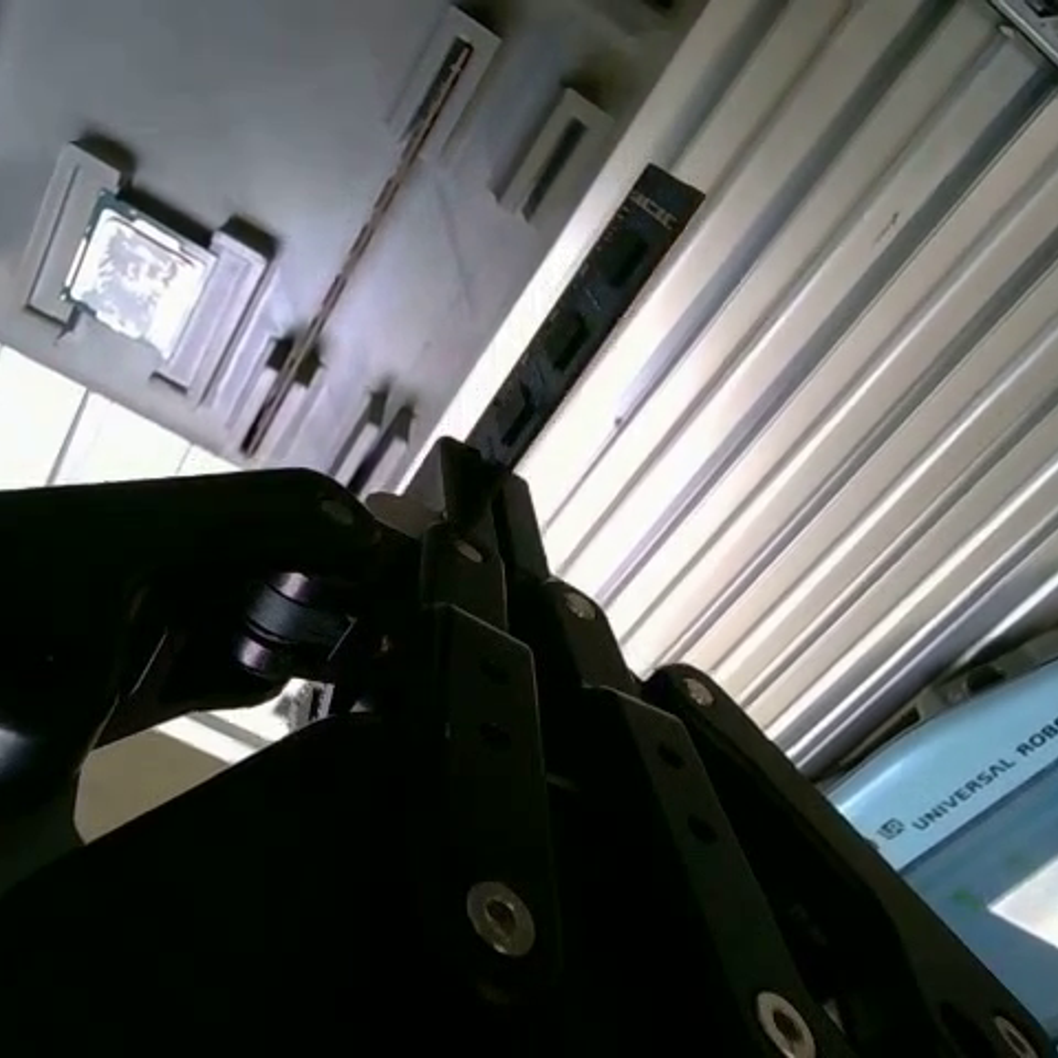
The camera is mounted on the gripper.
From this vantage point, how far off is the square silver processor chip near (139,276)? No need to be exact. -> It's about 26 centimeters away.
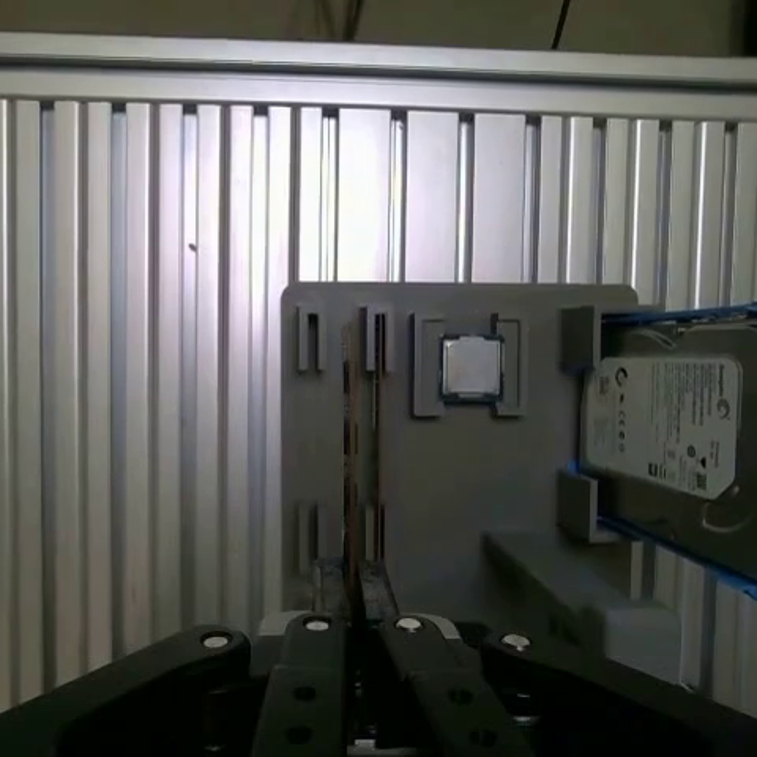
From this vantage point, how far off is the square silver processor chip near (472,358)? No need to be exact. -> It's about 34 centimeters away.
